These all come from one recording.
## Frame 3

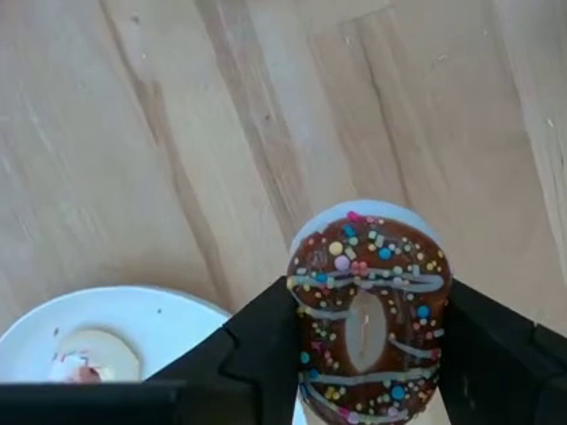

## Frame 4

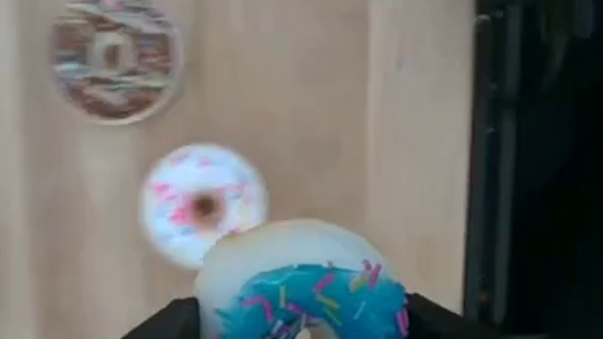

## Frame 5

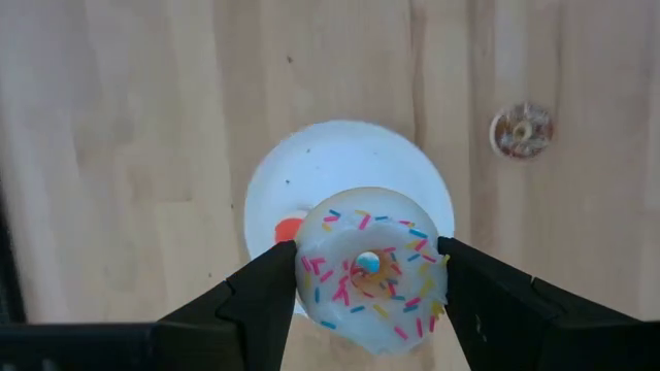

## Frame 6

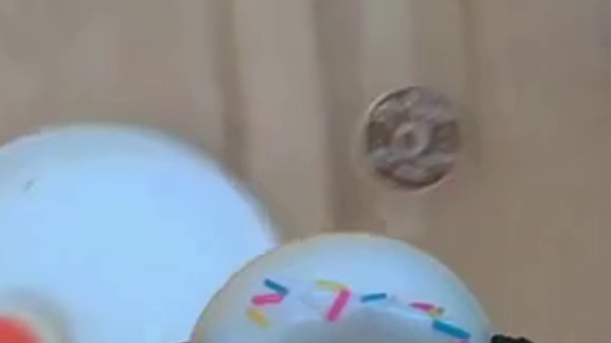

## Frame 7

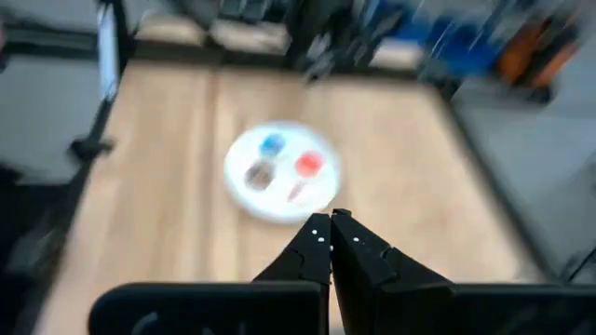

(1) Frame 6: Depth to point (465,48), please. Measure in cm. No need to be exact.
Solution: 34
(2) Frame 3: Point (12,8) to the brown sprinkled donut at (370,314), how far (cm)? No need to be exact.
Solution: 24
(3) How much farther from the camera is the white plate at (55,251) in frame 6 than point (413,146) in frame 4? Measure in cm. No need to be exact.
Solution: 12
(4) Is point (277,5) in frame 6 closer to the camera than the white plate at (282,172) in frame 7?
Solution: Yes
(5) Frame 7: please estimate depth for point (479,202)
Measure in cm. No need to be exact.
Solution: 60
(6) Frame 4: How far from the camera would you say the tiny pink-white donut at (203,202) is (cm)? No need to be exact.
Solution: 19
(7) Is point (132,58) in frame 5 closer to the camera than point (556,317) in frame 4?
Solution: No
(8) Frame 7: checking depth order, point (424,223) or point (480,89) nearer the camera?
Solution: point (424,223)
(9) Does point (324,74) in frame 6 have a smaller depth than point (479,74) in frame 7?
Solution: Yes
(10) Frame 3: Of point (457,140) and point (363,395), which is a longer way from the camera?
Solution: point (457,140)
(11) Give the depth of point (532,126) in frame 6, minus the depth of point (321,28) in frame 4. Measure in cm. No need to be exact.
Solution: 13
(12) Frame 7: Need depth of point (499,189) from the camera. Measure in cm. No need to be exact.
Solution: 64
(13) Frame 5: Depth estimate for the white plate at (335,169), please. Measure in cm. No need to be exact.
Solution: 32
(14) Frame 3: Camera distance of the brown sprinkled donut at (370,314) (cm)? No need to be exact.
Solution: 8
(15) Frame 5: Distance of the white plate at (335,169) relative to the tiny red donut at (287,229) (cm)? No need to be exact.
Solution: 7
